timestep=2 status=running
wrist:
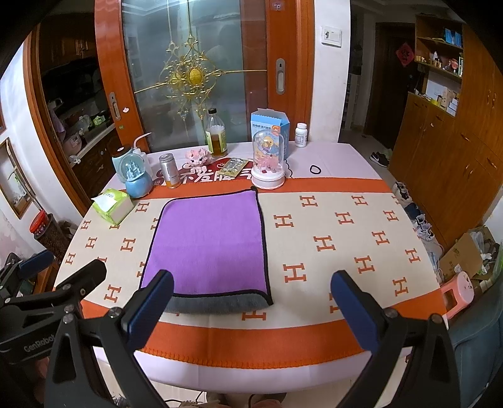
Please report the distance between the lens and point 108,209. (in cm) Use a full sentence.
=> Point 108,209 has a depth from the camera of 46.7 cm.
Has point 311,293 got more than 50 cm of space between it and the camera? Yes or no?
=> No.
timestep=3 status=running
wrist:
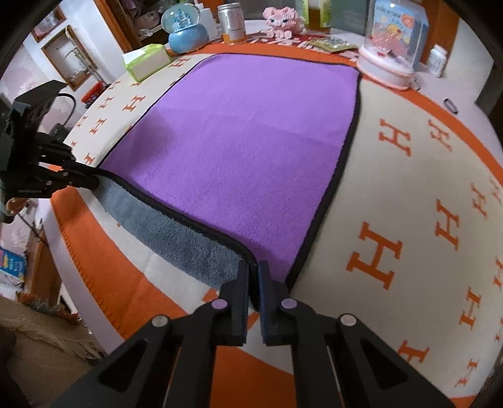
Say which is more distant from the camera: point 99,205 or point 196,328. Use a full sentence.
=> Comparing how far point 99,205 and point 196,328 are from the camera, the farther is point 99,205.
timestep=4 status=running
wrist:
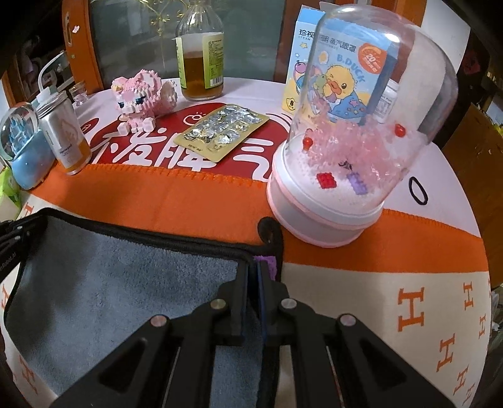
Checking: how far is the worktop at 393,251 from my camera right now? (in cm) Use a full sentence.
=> In this image, the depth of the worktop at 393,251 is roughly 15.5 cm.
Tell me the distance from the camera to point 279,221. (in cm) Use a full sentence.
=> The distance between the camera and point 279,221 comes out to 15.8 cm.
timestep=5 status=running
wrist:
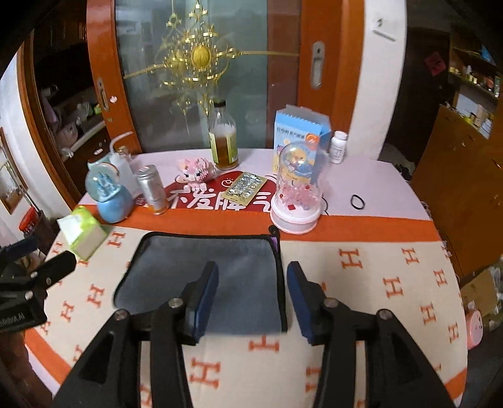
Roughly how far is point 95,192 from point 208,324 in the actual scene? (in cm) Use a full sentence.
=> The Euclidean distance from point 95,192 to point 208,324 measures 40.2 cm.
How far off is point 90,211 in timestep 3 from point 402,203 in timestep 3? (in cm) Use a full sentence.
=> The 3D distance between point 402,203 in timestep 3 and point 90,211 in timestep 3 comes to 37.3 cm.
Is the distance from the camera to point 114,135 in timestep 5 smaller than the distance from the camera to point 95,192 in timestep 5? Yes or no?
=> No.
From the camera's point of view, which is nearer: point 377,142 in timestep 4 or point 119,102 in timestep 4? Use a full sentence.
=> Out of point 377,142 in timestep 4 and point 119,102 in timestep 4, closest to the camera is point 377,142 in timestep 4.
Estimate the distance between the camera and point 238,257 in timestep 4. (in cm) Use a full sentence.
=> Point 238,257 in timestep 4 has a depth from the camera of 13.1 cm.
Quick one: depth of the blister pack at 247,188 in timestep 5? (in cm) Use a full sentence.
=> The depth of the blister pack at 247,188 in timestep 5 is 47.4 cm.
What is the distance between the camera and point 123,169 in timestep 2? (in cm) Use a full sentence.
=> The depth of point 123,169 in timestep 2 is 52.4 cm.
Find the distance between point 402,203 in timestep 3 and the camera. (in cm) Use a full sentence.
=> The camera depth at point 402,203 in timestep 3 is 14.3 cm.
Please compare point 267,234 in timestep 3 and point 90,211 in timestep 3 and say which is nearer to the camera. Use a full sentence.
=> Between point 267,234 in timestep 3 and point 90,211 in timestep 3, the one that comes first in depth is point 267,234 in timestep 3.
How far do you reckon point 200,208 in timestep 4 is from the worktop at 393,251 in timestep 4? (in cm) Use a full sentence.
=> Measured in 3D, the distance from point 200,208 in timestep 4 to the worktop at 393,251 in timestep 4 is 19.5 cm.
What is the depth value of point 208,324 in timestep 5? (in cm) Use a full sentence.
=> Point 208,324 in timestep 5 lies at roughly 25.4 cm from the camera.
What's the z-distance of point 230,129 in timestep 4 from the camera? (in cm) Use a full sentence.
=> Point 230,129 in timestep 4 appears at a camera distance of 21.9 cm.
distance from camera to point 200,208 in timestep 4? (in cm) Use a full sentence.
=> The estimated depth of point 200,208 in timestep 4 from the camera is 16.4 cm.
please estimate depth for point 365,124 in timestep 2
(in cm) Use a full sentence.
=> The z-distance from the camera to point 365,124 in timestep 2 is 267.0 cm.
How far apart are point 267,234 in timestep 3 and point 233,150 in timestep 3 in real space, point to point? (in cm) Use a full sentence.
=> In the real scene, point 267,234 in timestep 3 and point 233,150 in timestep 3 are separated by 9.1 cm, point to point.
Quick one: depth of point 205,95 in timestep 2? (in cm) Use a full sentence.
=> Point 205,95 in timestep 2 has a depth from the camera of 69.6 cm.
